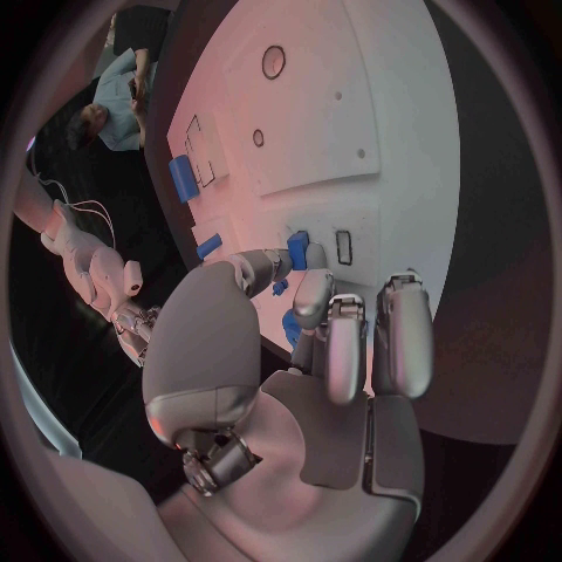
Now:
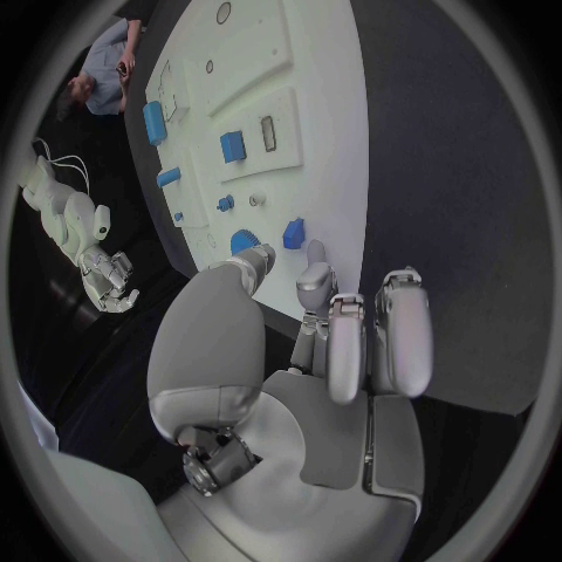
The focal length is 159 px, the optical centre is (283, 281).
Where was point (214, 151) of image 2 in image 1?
[267, 234]
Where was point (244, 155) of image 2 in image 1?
[310, 257]
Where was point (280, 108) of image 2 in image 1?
[362, 228]
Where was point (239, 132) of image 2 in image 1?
[304, 233]
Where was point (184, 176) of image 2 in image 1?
[225, 243]
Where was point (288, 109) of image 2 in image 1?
[372, 231]
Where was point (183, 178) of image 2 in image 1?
[224, 245]
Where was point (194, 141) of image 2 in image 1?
[238, 212]
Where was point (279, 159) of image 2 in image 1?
[354, 275]
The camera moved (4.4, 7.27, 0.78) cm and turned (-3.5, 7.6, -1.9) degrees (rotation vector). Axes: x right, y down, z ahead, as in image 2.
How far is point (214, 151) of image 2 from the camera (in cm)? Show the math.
Match in image 1: (267, 234)
Lens distortion: too large to triangulate
Estimated depth ≈ 15.6 cm
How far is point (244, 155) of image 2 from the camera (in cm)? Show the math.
Match in image 1: (310, 257)
Lens distortion: too large to triangulate
Estimated depth ≈ 13.1 cm
